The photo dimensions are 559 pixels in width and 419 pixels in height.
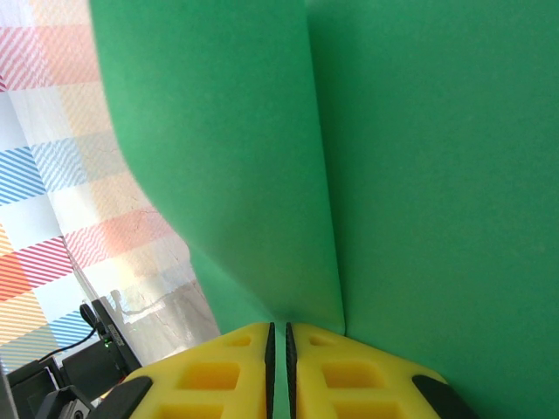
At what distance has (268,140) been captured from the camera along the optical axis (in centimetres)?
6.2

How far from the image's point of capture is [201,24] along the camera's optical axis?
0.052 m

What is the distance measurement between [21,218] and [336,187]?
693 mm

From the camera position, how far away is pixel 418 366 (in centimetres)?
6.5

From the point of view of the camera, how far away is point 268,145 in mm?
62

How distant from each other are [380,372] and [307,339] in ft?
0.060

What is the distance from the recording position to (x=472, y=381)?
0.185 feet

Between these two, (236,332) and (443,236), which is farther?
(236,332)

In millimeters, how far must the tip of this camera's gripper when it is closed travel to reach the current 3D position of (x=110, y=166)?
150

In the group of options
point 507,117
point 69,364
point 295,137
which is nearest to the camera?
point 507,117

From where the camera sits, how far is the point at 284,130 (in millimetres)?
61

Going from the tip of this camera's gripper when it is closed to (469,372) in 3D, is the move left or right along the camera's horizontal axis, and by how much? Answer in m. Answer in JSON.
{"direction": "right", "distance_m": 0.030}

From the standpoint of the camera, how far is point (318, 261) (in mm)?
74

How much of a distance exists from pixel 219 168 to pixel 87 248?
0.392 meters

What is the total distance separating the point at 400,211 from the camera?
0.057 meters

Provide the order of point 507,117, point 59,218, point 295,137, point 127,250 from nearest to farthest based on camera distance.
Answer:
point 507,117, point 295,137, point 127,250, point 59,218

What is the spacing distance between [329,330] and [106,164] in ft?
0.554

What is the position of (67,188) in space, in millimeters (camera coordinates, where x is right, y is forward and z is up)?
(-216, 354, 23)

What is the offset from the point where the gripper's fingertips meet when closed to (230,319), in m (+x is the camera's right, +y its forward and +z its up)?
(-0.016, 0.016, 0.000)

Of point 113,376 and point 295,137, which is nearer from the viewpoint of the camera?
point 295,137

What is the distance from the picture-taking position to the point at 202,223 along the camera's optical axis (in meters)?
0.069

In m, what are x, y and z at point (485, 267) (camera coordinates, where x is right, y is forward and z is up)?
(0.030, 0.048, -0.008)

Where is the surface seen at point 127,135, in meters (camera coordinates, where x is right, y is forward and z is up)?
(-0.026, 0.059, 0.013)

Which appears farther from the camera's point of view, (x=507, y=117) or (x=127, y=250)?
(x=127, y=250)

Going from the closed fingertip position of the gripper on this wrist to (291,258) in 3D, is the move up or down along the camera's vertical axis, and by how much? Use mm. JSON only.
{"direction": "up", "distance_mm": 25}
